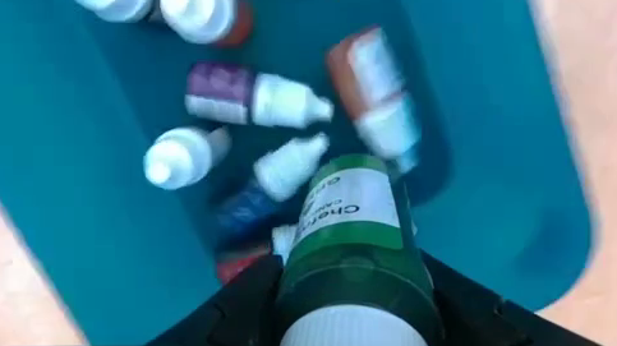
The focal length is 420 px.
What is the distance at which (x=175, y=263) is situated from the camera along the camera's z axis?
0.546 ft

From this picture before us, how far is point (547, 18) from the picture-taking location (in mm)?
144

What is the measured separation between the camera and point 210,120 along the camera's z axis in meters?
0.15

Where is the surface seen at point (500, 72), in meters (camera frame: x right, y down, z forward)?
(0.067, -0.035, 0.146)

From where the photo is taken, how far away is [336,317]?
6.6cm

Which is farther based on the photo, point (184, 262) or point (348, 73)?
point (184, 262)

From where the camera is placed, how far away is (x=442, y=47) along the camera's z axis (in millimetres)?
145

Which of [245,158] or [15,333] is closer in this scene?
[245,158]

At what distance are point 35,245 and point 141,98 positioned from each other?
76mm

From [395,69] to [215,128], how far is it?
6.7 centimetres

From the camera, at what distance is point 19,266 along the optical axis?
0.569 ft

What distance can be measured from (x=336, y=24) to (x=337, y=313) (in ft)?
0.35

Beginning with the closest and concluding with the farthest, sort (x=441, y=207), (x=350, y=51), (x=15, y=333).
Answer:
(x=350, y=51), (x=441, y=207), (x=15, y=333)

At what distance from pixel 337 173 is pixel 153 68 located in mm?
81

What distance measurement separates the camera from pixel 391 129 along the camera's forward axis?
139 mm

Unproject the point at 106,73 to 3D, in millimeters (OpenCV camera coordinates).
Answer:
(-74, -36, 150)

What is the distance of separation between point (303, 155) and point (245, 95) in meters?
0.03

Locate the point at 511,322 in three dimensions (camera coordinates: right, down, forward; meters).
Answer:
(0.033, 0.024, 0.066)

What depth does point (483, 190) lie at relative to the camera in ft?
0.51

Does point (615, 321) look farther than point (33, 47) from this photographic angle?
Yes

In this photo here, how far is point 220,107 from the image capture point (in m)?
0.14

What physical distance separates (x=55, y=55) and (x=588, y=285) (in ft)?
0.74

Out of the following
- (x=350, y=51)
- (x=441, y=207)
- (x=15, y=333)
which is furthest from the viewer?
(x=15, y=333)
